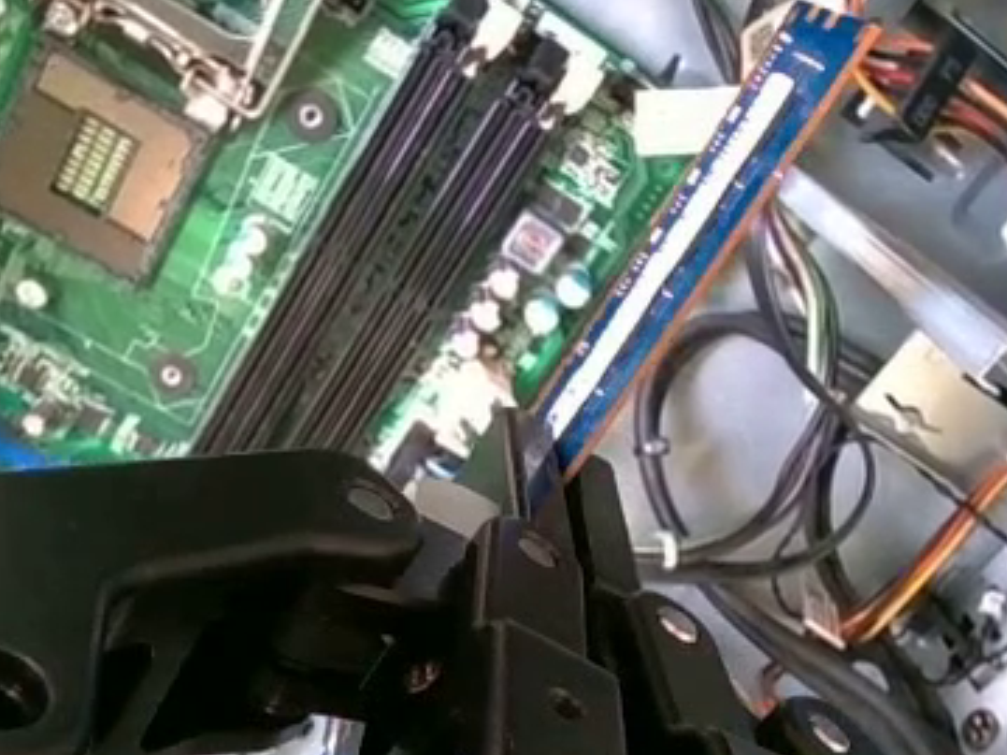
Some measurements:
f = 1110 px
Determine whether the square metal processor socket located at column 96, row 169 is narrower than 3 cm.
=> Nope
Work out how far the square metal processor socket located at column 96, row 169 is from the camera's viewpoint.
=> About 26 cm.
